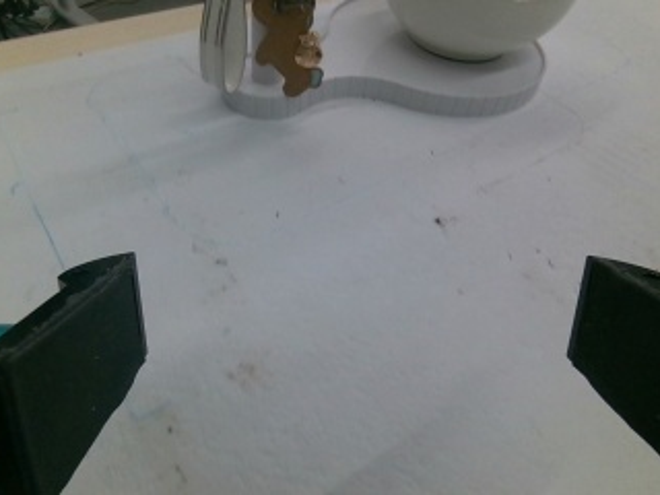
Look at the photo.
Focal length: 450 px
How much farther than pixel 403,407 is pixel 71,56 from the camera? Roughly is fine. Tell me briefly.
13 cm more distance.

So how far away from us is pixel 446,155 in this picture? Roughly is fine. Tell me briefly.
I'd say 28 cm.

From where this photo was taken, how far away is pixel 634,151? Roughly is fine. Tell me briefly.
31 cm or so.

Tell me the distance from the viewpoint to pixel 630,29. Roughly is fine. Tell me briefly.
45 cm or so.

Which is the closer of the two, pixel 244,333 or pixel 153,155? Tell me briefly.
pixel 244,333

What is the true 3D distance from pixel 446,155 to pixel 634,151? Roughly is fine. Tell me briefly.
About 14 cm, straight-line.

